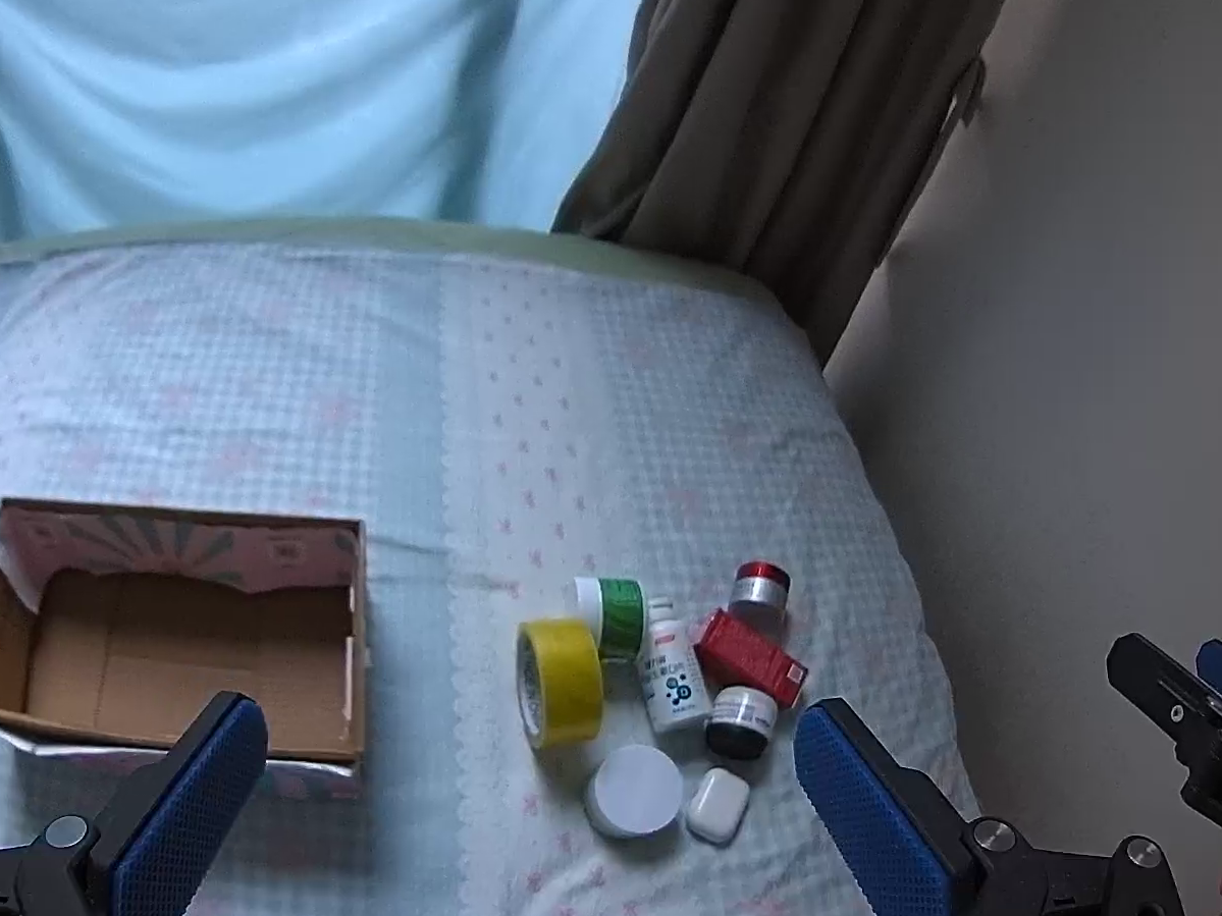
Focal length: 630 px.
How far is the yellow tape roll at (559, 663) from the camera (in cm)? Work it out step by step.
Real span ≈ 8.5 cm
Opposite edges: (553, 620), (566, 743)
Span in the image = √((566 − 553)² + (743 − 620)²) = 124 px
Depth = focal length × real span / span in the image = 630 × 8.5 / 124 = 43.2 cm
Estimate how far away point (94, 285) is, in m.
0.59
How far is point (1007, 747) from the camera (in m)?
0.56
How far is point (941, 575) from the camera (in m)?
0.71
